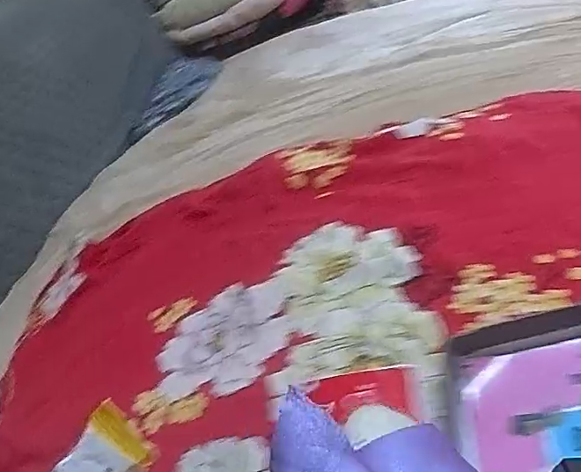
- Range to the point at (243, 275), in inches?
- approx. 24.1 in
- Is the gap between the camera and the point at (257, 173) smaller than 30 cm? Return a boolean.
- false
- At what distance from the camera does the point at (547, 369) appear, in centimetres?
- approx. 33.4 cm
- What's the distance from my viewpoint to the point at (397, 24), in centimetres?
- approx. 141.2 cm
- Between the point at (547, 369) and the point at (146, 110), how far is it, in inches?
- approx. 59.3 in
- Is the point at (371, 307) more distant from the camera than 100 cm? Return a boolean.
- false
